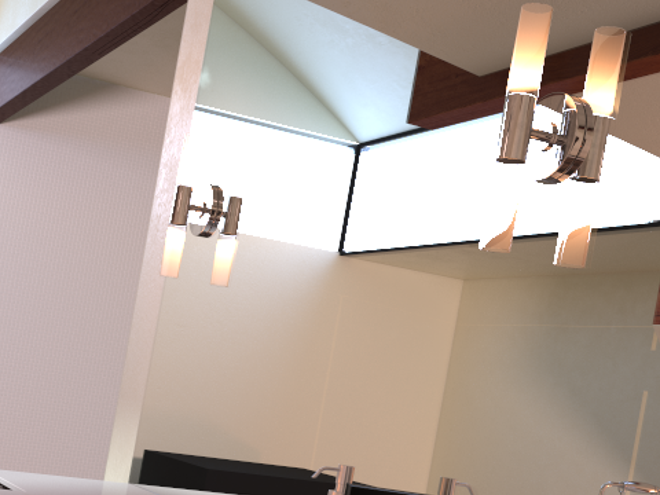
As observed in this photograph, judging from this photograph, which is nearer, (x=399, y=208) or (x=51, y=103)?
(x=399, y=208)

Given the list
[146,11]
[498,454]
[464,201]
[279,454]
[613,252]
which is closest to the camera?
[613,252]

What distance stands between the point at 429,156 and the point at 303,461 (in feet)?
1.90

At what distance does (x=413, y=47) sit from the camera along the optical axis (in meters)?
2.14

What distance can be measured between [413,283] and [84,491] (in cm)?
99

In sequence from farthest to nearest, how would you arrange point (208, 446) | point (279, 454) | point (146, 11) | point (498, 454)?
point (146, 11), point (208, 446), point (279, 454), point (498, 454)

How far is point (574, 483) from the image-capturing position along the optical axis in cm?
152

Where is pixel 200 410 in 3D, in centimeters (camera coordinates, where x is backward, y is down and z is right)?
(-260, 35, -28)

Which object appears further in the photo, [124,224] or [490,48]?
[124,224]

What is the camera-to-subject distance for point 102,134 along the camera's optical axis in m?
6.04

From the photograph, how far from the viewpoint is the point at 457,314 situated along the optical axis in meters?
1.82

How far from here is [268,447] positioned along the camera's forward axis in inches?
89.6

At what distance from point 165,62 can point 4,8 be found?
810 mm

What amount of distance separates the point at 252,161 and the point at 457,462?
1.09 metres

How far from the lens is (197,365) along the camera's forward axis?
8.76 feet

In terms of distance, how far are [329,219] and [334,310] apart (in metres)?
0.19

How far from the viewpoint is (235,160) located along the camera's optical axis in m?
2.73

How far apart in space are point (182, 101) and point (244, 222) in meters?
0.68

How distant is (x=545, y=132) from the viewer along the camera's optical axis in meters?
1.71

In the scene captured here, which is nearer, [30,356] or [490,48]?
[490,48]

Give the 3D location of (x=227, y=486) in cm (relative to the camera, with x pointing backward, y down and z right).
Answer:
(-240, 48, -20)

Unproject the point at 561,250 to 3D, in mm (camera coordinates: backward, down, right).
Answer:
(-1647, 7, 303)

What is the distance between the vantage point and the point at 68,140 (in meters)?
5.95
